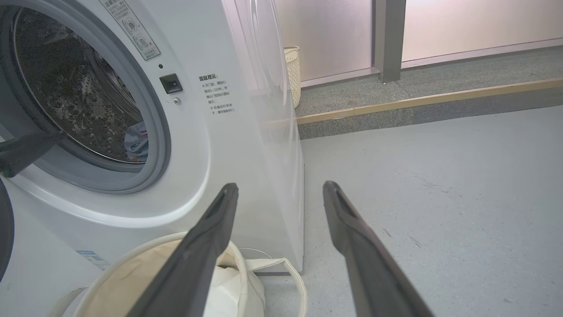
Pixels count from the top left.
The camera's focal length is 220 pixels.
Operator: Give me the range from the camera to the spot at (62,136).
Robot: 0.433 metres.
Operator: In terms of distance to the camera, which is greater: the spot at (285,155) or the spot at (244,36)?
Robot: The spot at (285,155).
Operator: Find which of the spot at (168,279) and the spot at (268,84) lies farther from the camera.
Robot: The spot at (268,84).
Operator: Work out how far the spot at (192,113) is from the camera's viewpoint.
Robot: 0.299 metres.
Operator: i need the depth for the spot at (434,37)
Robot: 1.012 metres.
